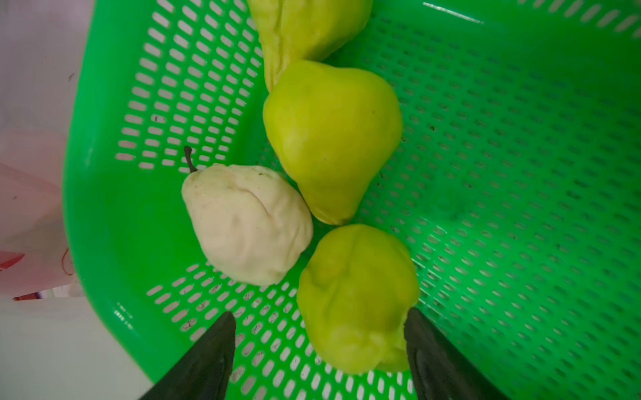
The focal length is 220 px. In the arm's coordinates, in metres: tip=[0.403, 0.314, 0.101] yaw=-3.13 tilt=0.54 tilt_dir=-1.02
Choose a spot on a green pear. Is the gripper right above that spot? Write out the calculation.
Green pear: pixel (357, 298)
Where the gripper would land: (328, 306)
Error right in the picture: about 0.014 m
Error up in the picture: about 0.005 m
Picture right, in the arm's axes = (cos(yaw), sin(yaw)) = (cos(-3.13), sin(-3.13)) = (-1.000, -0.012)
Picture up, in the arm's axes = (-sin(yaw), cos(yaw)) = (0.012, -1.000)
Move = error right * picture right + error up * picture up = 0.014 * (-1.000, -0.012) + 0.005 * (0.012, -1.000) = (-0.014, -0.005) m
Target = tip + move = (0.403, 0.314) + (-0.014, -0.005) = (0.389, 0.309) m
Distance to move = sqrt((-0.014)^2 + (-0.005)^2) = 0.015 m
Lined up (within 0.02 m)? 0.015 < 0.02, so yes
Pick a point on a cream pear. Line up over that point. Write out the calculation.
Cream pear: pixel (246, 225)
Where the gripper would land: (328, 306)
Error right in the picture: about -0.046 m
Error up in the picture: about 0.036 m
Picture right, in the arm's axes = (cos(yaw), sin(yaw)) = (cos(-3.13), sin(-3.13)) = (-1.000, -0.012)
Picture up, in the arm's axes = (-sin(yaw), cos(yaw)) = (0.012, -1.000)
Move = error right * picture right + error up * picture up = -0.046 * (-1.000, -0.012) + 0.036 * (0.012, -1.000) = (0.046, -0.035) m
Target = tip + move = (0.403, 0.314) + (0.046, -0.035) = (0.449, 0.279) m
Distance to move = sqrt(0.046^2 + (-0.035)^2) = 0.058 m
Lined up already (within 0.02 m)? 0.058 >= 0.02, so no
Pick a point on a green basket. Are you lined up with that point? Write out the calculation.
Green basket: pixel (103, 208)
Where the gripper would land: (328, 306)
Error right in the picture: about -0.129 m
Error up in the picture: about 0.043 m
Picture right, in the arm's axes = (cos(yaw), sin(yaw)) = (cos(-3.13), sin(-3.13)) = (-1.000, -0.012)
Picture up, in the arm's axes = (-sin(yaw), cos(yaw)) = (0.012, -1.000)
Move = error right * picture right + error up * picture up = -0.129 * (-1.000, -0.012) + 0.043 * (0.012, -1.000) = (0.130, -0.041) m
Target = tip + move = (0.403, 0.314) + (0.130, -0.041) = (0.533, 0.273) m
Distance to move = sqrt(0.130^2 + (-0.041)^2) = 0.136 m
Lined up (within 0.02 m)? 0.136 >= 0.02, so no
